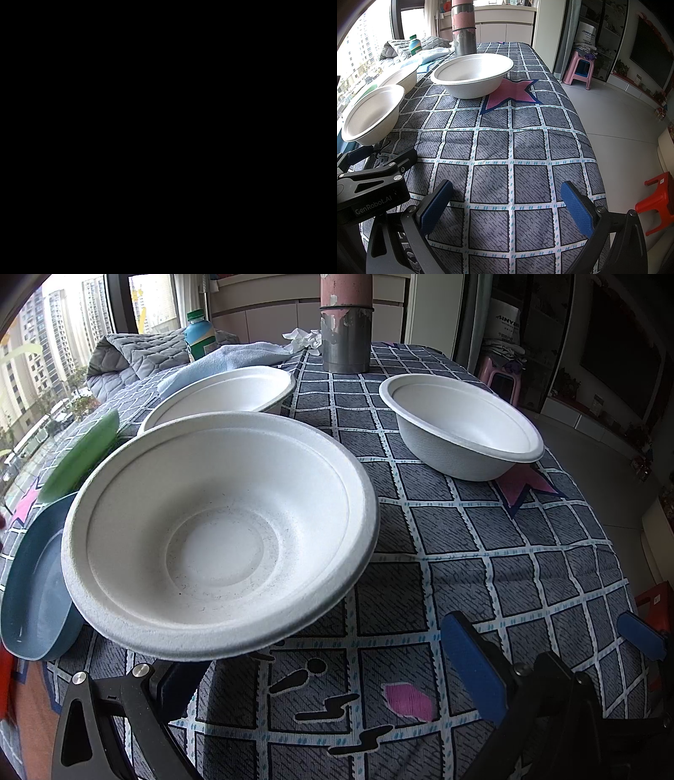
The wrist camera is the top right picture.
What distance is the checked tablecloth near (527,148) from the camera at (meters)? The checked tablecloth near (527,148) sits about 0.131 m away.
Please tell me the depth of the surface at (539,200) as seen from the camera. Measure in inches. The surface at (539,200) sits about 4.0 in away.
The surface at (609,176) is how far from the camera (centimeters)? It's roughly 68.1 cm from the lens.
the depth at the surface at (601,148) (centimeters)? Its depth is about 81.8 cm.
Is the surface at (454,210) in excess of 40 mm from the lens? yes
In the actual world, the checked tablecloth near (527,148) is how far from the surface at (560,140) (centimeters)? ~3.9 cm
